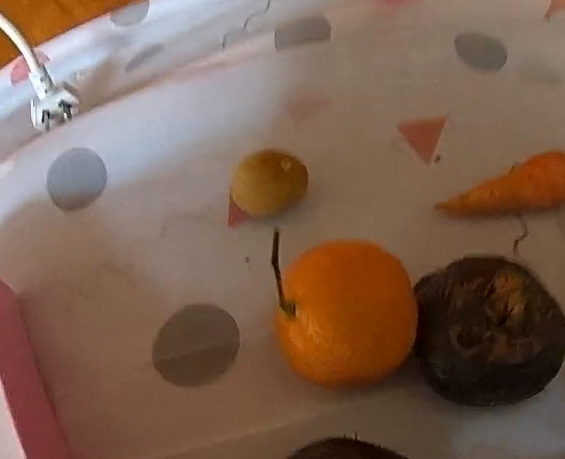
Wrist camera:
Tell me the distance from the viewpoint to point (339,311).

Approximately 0.113 m.

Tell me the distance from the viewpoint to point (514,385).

Approximately 0.107 m.

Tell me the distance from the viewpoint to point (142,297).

Approximately 0.170 m.

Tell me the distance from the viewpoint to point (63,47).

Approximately 0.323 m.

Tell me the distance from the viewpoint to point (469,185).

Approximately 0.181 m.

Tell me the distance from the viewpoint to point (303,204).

Approximately 0.185 m.

